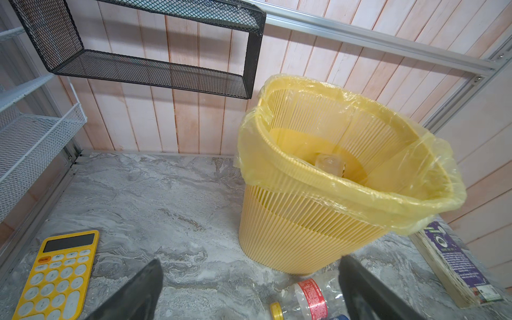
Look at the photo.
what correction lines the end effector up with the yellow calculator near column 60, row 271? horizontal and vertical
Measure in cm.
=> left 32.9 centimetres, then down 20.7 centimetres
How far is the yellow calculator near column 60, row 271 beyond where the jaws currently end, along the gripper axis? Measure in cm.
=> about 14.4 centimetres
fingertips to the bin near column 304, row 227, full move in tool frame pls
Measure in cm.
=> right 7.5 centimetres, then down 9.2 centimetres, then forward 12.0 centimetres
